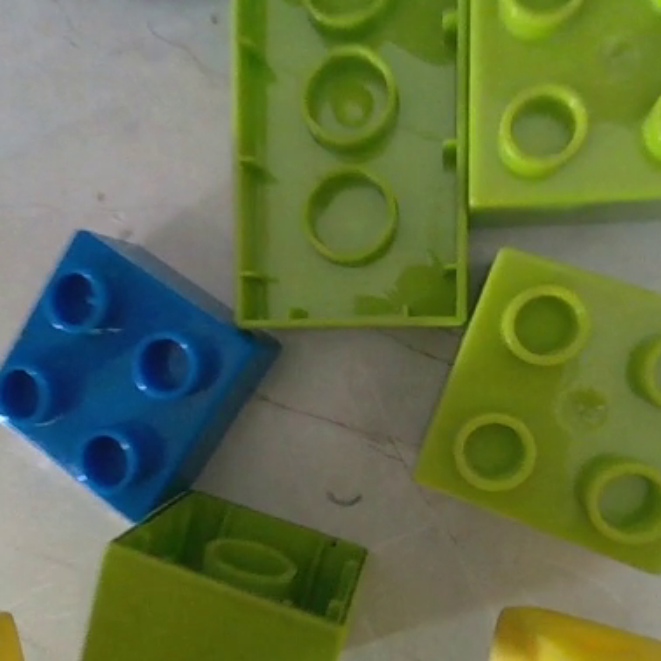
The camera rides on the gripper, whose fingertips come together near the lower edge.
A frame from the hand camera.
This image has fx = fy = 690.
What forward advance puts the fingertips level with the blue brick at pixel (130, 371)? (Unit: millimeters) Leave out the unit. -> 19
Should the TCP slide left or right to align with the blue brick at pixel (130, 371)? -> left
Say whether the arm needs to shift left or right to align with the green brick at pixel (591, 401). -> right
